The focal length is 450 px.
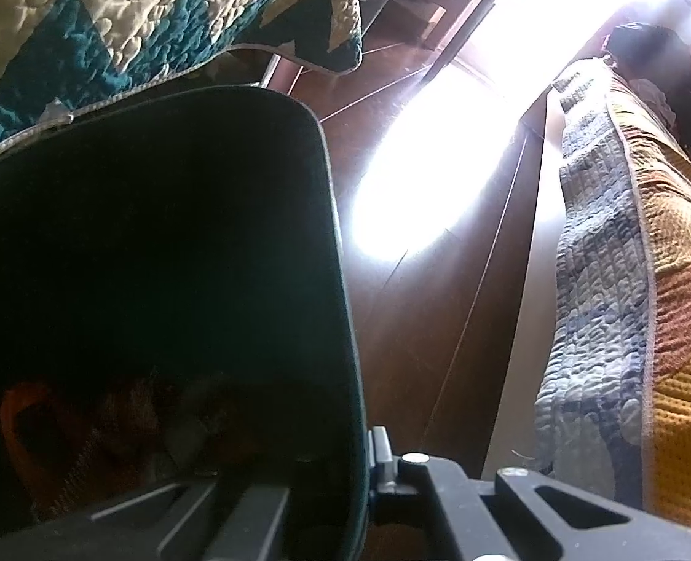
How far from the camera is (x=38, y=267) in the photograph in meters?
0.21

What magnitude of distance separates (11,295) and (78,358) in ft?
0.22

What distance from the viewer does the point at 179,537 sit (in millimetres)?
61

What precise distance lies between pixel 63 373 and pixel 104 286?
0.07 m

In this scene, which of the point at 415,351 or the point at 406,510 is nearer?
the point at 406,510

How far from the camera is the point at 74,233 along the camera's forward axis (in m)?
0.21

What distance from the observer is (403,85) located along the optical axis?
3.998 ft

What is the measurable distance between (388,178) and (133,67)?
58.5 cm

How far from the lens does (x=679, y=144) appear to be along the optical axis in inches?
40.83

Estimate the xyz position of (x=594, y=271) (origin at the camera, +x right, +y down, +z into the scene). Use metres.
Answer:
(0.224, -0.012, 0.372)

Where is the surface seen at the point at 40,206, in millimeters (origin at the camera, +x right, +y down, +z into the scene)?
(-155, -42, 194)

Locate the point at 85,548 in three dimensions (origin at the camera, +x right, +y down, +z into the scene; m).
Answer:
(-0.039, 0.038, 0.050)

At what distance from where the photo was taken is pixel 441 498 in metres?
0.07

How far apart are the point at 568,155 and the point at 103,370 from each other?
2.379 ft

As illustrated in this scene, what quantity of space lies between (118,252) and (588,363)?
1.006ft

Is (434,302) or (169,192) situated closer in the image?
(169,192)

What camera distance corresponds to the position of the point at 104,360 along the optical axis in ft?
0.88

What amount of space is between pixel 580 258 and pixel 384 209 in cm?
44.0

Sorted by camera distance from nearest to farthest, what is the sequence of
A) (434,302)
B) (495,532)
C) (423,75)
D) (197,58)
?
1. (495,532)
2. (197,58)
3. (434,302)
4. (423,75)

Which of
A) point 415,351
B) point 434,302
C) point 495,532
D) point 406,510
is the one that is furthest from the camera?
point 434,302

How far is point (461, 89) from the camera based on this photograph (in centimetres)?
144.1

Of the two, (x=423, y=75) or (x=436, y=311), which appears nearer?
(x=436, y=311)

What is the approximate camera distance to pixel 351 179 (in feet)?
2.67
